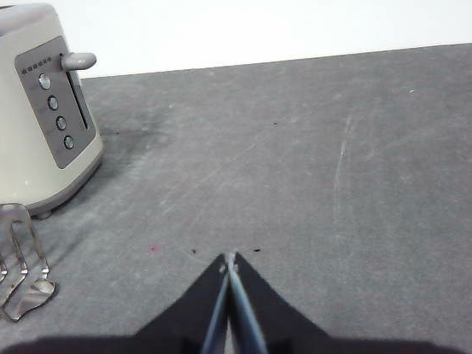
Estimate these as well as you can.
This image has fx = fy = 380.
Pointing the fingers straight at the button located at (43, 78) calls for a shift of 169 mm to the left and 38 mm up.
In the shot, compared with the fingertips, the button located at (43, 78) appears higher.
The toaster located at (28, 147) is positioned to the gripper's left.
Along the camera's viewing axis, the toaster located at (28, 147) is 344 mm out.
